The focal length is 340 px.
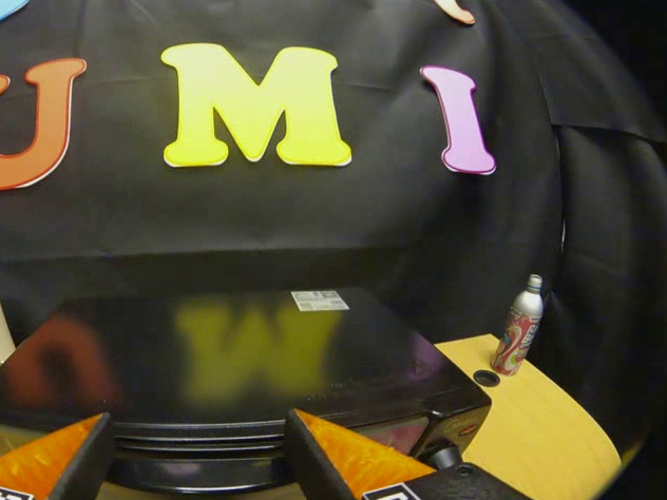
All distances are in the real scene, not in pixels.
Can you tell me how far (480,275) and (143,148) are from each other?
80.8 centimetres

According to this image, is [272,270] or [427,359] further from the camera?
[272,270]

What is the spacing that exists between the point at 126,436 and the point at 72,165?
55.1 centimetres

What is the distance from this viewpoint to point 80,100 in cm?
42.7

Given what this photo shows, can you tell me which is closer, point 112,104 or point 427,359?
point 427,359

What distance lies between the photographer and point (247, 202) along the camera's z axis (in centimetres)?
57.3

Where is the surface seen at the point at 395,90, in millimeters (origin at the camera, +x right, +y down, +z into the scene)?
(166, -381, 651)

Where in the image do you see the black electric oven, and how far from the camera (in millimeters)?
(220, 368), 178 millimeters

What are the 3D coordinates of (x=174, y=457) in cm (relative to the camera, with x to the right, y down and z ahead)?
(-6.3, 10.8, 11.3)

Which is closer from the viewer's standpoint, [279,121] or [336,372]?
[336,372]

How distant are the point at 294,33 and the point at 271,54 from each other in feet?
0.311

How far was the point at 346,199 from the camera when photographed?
643mm

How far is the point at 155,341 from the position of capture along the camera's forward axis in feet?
0.646

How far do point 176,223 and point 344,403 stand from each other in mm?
480

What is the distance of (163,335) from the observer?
205 mm

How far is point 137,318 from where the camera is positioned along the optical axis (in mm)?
228

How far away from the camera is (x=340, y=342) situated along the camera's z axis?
0.228 metres

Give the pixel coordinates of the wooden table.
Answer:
[545, 433]

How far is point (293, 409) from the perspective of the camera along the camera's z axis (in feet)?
0.464
